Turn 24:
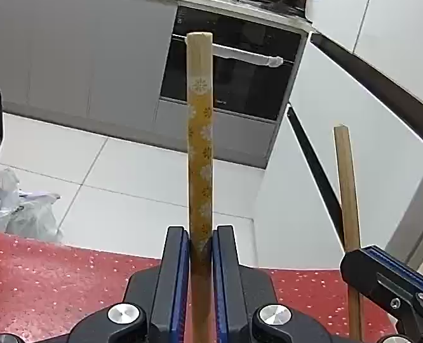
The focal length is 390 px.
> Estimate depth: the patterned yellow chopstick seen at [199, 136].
0.4 feet or so.
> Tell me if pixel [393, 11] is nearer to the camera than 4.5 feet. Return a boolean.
true
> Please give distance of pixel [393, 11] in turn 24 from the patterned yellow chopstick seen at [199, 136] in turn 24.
About 2.4 feet apart.
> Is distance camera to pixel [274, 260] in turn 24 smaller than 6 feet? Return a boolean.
true
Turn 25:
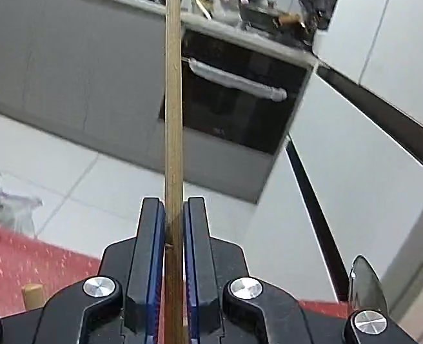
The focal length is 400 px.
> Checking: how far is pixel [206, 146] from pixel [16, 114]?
Somewhere around 3.3 feet.
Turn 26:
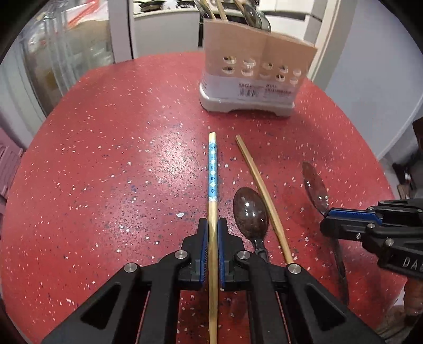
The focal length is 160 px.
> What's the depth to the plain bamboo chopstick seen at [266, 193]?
Maybe 0.5 feet.
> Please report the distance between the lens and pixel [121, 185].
0.5 feet, roughly.
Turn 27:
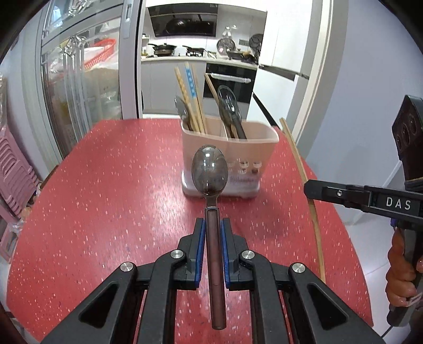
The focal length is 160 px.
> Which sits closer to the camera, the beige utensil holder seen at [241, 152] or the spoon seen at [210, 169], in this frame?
The spoon is closest.
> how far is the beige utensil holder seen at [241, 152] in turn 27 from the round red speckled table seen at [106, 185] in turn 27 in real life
Looks like 0.9 feet.
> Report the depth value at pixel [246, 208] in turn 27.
1.0 feet.
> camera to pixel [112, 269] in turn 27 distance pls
Maybe 0.6 feet.
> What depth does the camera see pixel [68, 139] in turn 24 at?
About 6.0 feet.
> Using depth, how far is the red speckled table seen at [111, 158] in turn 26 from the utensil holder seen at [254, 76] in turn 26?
My estimate is 0.7 feet.
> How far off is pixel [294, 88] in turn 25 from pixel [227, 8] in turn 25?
The distance is about 2.2 feet.
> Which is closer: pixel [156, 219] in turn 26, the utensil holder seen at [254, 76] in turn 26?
Pixel [156, 219] in turn 26 sits closer.
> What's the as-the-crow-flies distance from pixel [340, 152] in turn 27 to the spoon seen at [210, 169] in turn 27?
That's roughly 2.2 feet.
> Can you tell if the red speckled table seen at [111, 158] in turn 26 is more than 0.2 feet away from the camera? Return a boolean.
true
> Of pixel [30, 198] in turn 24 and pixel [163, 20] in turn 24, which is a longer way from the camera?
Pixel [163, 20] in turn 24 lies farther out.
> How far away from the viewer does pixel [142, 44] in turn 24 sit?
Approximately 5.7 feet.
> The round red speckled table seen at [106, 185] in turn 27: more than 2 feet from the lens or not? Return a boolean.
false
